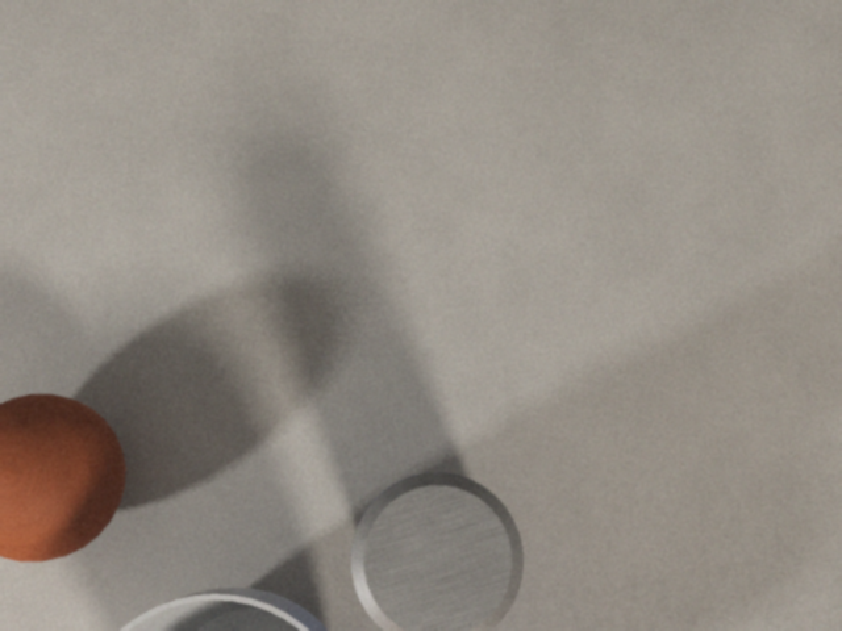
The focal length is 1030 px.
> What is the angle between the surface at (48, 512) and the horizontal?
36 degrees.
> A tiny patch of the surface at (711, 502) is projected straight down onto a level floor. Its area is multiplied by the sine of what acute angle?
90 degrees.
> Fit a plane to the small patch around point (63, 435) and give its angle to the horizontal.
43 degrees.
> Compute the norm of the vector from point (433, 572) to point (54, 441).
0.164m.
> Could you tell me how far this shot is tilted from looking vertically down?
10 degrees.
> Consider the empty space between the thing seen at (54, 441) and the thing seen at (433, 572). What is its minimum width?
0.099m.
